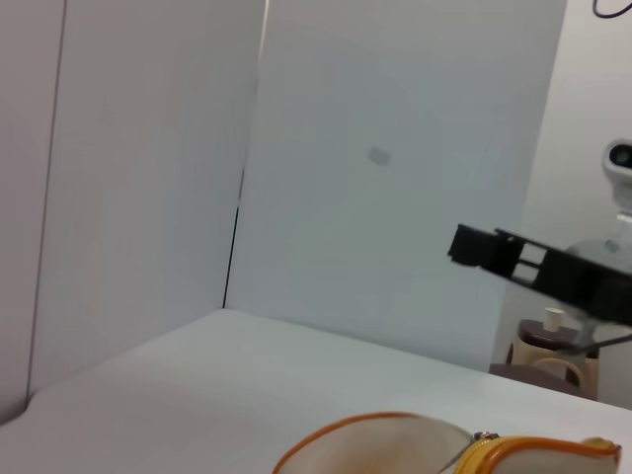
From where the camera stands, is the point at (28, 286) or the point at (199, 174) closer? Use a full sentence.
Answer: When the point at (28, 286) and the point at (199, 174) are compared by distance to the camera, the closer is the point at (28, 286).
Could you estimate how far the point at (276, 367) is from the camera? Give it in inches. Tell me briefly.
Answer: The scene depth at the point at (276, 367) is 28.8 in.
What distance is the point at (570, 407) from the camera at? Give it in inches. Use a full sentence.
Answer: Measured from the camera, the point at (570, 407) is 29.4 in away.
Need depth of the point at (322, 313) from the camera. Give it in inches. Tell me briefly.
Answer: The scene depth at the point at (322, 313) is 36.1 in.
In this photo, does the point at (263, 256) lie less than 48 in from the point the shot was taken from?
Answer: Yes
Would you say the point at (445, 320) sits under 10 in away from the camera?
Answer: No
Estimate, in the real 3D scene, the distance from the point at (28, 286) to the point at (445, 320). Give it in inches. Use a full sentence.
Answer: The distance from the point at (28, 286) to the point at (445, 320) is 22.0 in.
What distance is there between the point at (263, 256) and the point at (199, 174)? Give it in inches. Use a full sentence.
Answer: The vector from the point at (263, 256) to the point at (199, 174) has a length of 7.6 in.
